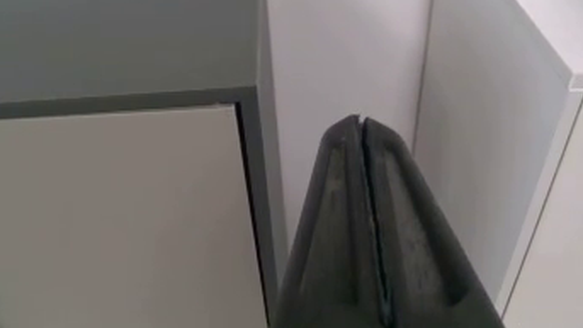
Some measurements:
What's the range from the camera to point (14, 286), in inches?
14.2 inches

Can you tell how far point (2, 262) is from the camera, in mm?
346 millimeters

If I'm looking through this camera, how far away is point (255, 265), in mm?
358 millimeters

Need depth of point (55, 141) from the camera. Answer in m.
0.288 meters

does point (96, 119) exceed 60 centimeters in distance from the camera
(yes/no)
no

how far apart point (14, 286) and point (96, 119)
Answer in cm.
15.3 centimeters

